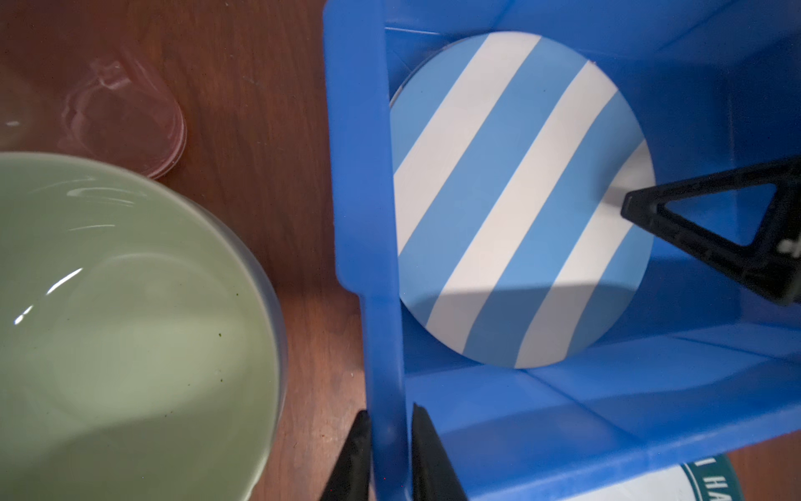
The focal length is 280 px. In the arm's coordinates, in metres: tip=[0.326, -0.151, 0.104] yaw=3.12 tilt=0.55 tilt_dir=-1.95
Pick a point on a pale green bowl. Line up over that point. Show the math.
Pale green bowl: pixel (121, 338)
Spot straight below the gripper: (392, 420)
Error right in the picture ≈ -0.132 m
Error up in the picture ≈ 0.014 m
Picture right, in the arm's axes = (cos(yaw), sin(yaw)) = (cos(3.12), sin(3.12)) = (-1.000, 0.022)
Picture up, in the arm's axes = (-sin(yaw), cos(yaw)) = (-0.022, -1.000)
Move = error right × picture right + error up × picture up = -0.132 × (-1.000, 0.022) + 0.014 × (-0.022, -1.000) = (0.132, -0.017) m
Goal = tip + move = (0.326, -0.151) + (0.132, -0.017) = (0.458, -0.168) m
Distance to move = √(0.132² + (-0.017)²) = 0.133 m
Lined up before the move (within 0.02 m)? 0.133 ≥ 0.02, so no
